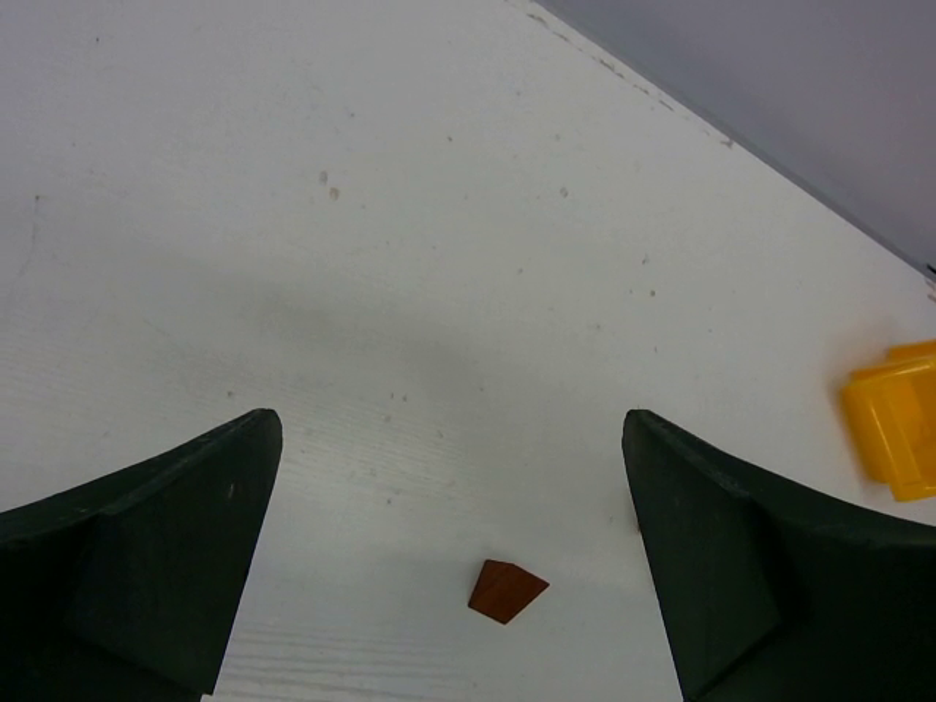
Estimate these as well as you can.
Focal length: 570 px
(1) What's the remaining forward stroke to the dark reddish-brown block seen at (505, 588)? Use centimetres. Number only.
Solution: 3.9
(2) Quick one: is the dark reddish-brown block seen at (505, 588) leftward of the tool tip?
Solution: no
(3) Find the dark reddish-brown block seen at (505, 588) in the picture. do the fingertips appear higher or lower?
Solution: higher
